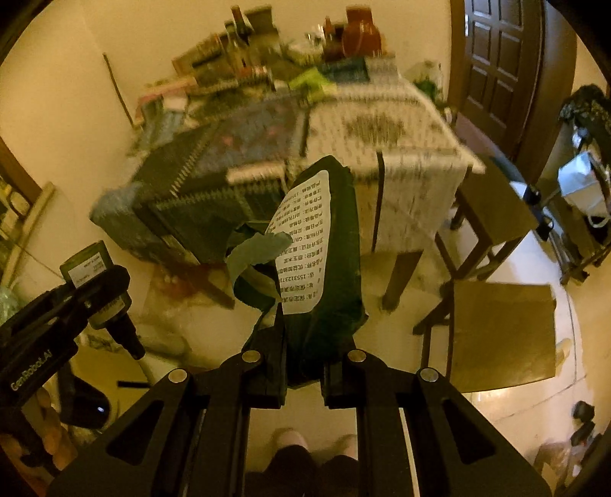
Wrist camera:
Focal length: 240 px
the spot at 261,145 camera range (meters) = 0.329
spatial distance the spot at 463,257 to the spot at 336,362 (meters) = 1.062
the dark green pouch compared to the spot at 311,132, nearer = dark green pouch
